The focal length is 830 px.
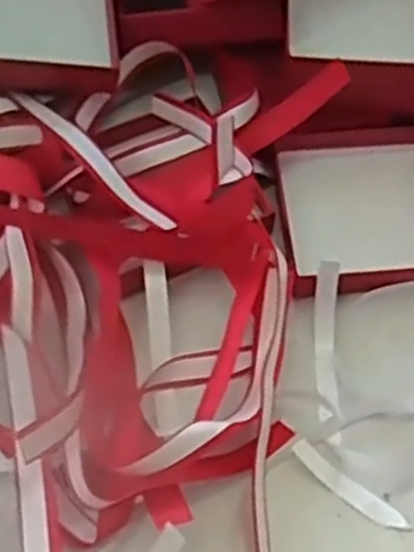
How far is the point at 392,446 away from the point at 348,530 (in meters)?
0.045

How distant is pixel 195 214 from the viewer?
403 mm

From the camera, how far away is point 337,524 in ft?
1.203

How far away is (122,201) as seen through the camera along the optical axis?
1.335 feet

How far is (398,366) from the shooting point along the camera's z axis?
15.81 inches

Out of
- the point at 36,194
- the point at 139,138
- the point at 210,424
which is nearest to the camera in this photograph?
the point at 210,424

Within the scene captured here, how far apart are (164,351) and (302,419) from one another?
0.242 feet

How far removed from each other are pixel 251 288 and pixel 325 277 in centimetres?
3.7

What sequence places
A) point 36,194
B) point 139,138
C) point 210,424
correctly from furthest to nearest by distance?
point 139,138
point 36,194
point 210,424

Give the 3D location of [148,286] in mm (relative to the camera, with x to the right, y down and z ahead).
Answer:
(-28, 5, 408)

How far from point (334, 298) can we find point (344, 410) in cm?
5.5

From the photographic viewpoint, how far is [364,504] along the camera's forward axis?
0.371 m

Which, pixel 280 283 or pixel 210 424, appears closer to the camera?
pixel 210 424

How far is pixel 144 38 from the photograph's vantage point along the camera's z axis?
1.517ft

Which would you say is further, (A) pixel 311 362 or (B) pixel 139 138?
(B) pixel 139 138

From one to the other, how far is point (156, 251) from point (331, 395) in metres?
0.109

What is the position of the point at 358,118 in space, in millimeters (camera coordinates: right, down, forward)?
(86, -89, 466)

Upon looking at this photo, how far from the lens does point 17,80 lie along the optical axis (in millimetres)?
433

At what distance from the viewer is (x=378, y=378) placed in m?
0.399

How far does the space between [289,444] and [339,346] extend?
0.058 meters

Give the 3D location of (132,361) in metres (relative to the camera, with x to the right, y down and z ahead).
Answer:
(-0.035, 0.040, 0.397)

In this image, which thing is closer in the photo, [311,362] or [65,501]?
[65,501]

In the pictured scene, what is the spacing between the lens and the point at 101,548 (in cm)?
36.4
